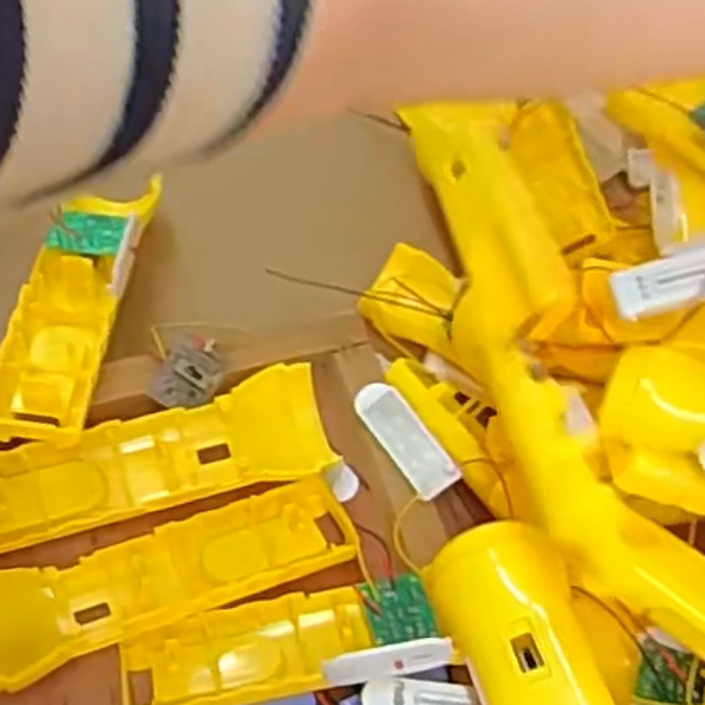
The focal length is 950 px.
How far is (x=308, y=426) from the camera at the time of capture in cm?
41.4

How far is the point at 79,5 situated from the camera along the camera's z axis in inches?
9.06

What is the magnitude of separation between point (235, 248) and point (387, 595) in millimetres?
286

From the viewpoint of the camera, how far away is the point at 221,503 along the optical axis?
397 mm

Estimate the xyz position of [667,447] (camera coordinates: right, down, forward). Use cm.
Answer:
(11.5, 3.7, 35.9)

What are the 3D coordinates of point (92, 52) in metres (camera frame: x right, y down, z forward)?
(-0.062, -0.069, 0.235)

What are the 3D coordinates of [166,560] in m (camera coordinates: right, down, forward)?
(-0.079, 0.088, 0.387)

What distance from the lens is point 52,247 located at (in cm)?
44.0

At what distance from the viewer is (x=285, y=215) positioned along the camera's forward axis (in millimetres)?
590

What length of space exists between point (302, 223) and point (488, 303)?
0.20m

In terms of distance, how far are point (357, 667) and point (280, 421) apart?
116 mm

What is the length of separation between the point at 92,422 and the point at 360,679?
0.526 feet

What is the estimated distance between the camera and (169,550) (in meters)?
0.39

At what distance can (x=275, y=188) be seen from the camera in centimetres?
58.6

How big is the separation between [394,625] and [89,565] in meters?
0.13

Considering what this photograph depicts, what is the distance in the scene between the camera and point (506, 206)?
1.447 feet

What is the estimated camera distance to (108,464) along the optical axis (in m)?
0.40

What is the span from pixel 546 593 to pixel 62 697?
0.20m
